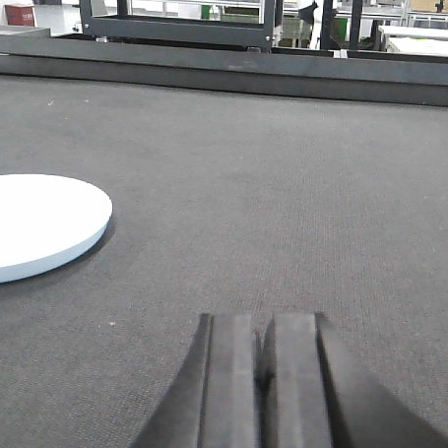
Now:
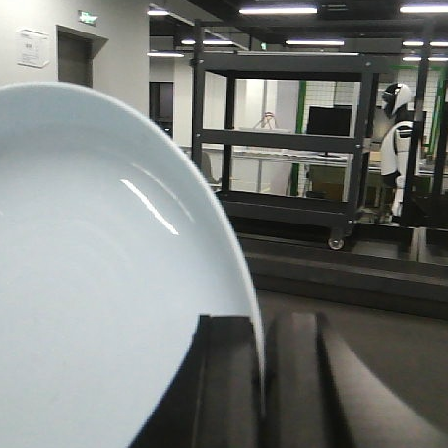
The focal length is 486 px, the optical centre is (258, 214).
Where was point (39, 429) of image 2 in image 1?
out of view
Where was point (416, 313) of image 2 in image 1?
[343, 99]
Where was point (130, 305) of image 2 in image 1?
out of view
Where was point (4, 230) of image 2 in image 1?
out of view
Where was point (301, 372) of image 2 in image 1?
on the gripper
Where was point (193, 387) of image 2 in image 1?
on the gripper
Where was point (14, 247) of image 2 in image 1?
out of view
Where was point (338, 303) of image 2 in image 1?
[261, 96]
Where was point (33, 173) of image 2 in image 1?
out of view
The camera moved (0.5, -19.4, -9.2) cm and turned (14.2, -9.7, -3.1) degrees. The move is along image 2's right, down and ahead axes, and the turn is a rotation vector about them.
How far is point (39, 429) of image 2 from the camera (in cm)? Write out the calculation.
Match in image 1: out of view, so can't triangulate
Depth ≈ 15.4 cm
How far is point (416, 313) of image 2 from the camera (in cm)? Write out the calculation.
Match in image 1: (343, 99)
Lens distortion: small
Corrected for the turn = (343, 99) rotated by (-14.2, 9.7, 3.1) degrees = (431, 226)
Parallax in y = 226 - 313 = -87 px
Pixels from centre = 226 - 214 = 12 px
Depth = (focal length × move down - pixels from centre × move ahead) / parallax = (486 × (-19.4) - 12 × (-9.2)) / (-87) = (-9428.4 - (-110.4)) / (-87) = -9318 / (-87) = 107.1 cm
